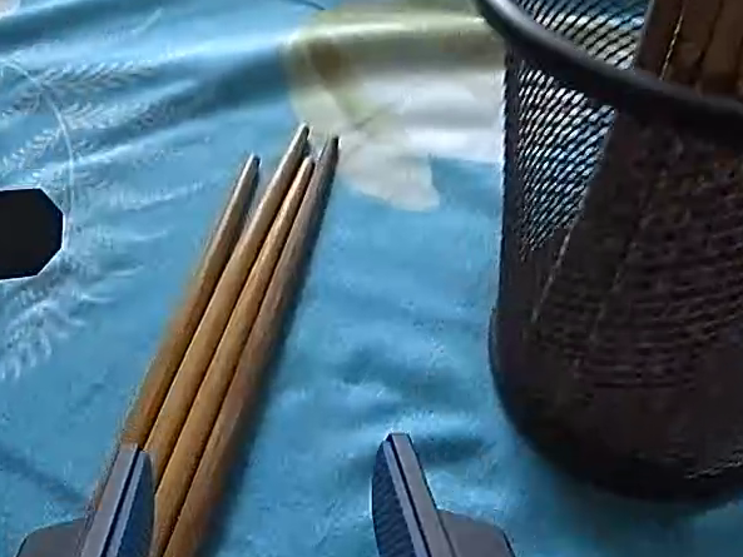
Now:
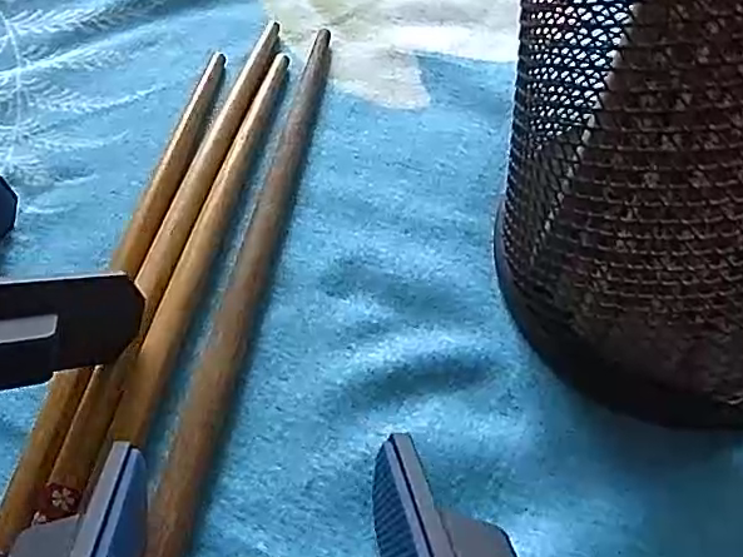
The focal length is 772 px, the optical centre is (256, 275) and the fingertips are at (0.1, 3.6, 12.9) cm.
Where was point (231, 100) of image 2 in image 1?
[264, 201]
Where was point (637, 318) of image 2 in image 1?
[608, 401]
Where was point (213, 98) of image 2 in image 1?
[248, 198]
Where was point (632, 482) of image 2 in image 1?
[602, 544]
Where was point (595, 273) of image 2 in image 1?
[573, 362]
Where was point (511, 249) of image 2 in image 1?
[502, 341]
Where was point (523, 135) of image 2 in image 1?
[509, 248]
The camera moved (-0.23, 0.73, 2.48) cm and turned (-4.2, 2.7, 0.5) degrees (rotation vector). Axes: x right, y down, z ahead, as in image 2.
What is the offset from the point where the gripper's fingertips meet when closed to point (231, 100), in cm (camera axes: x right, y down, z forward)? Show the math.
Same point in image 1: (264, 201)
Lens distortion: too large to triangulate
Depth: about 19.6 cm
Right of the camera = (x - centre x) * depth / focal length = (231 - 256) * 19.6 / 772 = -0.6 cm
Down from the camera = (y - centre y) * depth / focal length = (100 - 275) * 19.6 / 772 = -4.4 cm
From the fingertips = (right, down, depth) - fingertips = (-0.6, -4.4, 19.6) - (0.1, 3.6, 12.9) = (-0.7, -8.0, 6.7) cm
Is that point where the fingertips would close? no
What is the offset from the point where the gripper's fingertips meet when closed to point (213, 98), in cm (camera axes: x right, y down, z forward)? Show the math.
Same point in image 1: (248, 198)
Lens distortion: too large to triangulate
Depth: about 20.2 cm
Right of the camera = (x - centre x) * depth / focal length = (213 - 256) * 20.2 / 772 = -1.1 cm
Down from the camera = (y - centre y) * depth / focal length = (98 - 275) * 20.2 / 772 = -4.6 cm
From the fingertips = (right, down, depth) - fingertips = (-1.1, -4.6, 20.2) - (0.1, 3.6, 12.9) = (-1.2, -8.2, 7.3) cm
Is that point where the fingertips would close? no
